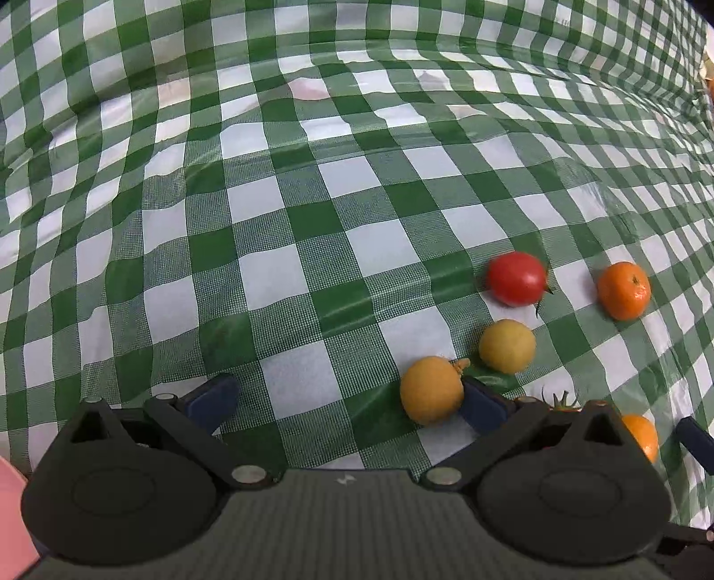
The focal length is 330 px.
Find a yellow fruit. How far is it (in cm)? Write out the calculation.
Position in the image: (431, 389)
Edge pixels: (400, 401), (460, 378)
Apparent span = √((460 − 400)² + (401 − 378)²) = 64 px
Real span ≈ 2.7 cm
Depth = focal length × real span ÷ apparent span = 330 × 2.7 ÷ 64 = 13.9 cm
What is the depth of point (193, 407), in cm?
10.2
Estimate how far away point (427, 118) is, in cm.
23.5
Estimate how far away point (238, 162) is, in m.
0.205
